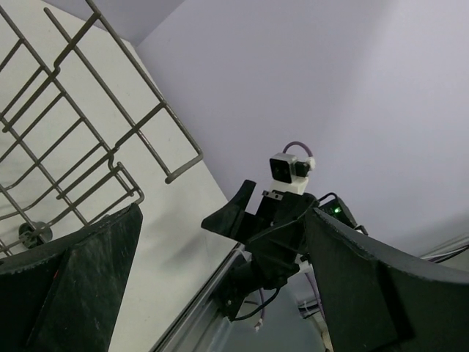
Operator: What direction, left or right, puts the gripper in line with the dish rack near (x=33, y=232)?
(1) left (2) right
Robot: (1)
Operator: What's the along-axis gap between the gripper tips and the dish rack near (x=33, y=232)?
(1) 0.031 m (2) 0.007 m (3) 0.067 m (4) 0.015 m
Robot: (3)
